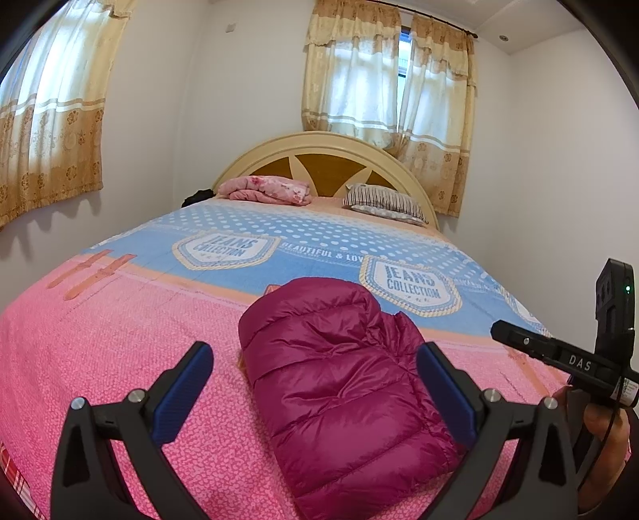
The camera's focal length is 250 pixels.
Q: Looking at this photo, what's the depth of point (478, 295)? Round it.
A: Around 28 inches.
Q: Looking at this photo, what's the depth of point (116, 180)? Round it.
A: Around 49 inches.
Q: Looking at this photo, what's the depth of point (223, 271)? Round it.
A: Around 24 inches.
